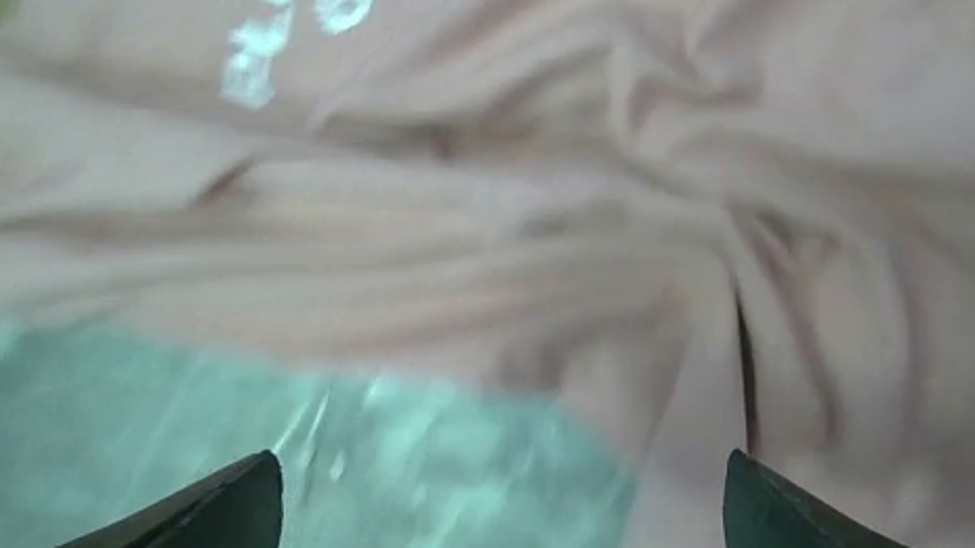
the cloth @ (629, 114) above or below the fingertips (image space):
Above
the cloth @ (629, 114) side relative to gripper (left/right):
Right
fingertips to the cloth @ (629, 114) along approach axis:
9cm
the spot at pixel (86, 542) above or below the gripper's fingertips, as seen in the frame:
Below
